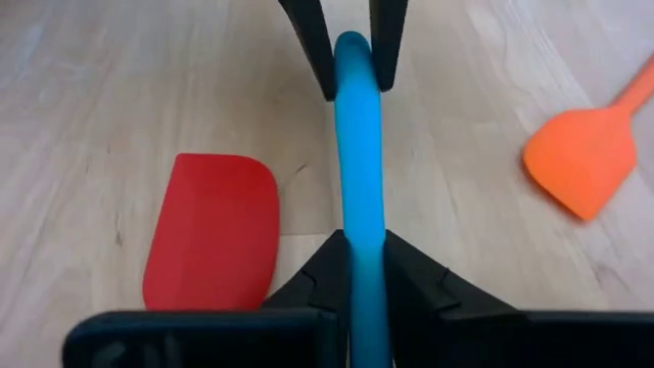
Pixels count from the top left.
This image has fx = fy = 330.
What is the depth value of point [567, 229]? Use centimeters. Number only.
12.8
closer one? point [413, 41] / point [187, 279]
point [187, 279]
between point [60, 61] and point [592, 93] which is further from camera
point [592, 93]
Estimate the camera's range to point [497, 189]. Use centimeters. Number only.
13.6
Does point [267, 196] lie beyond 20 cm of the camera? Return a boolean.
False
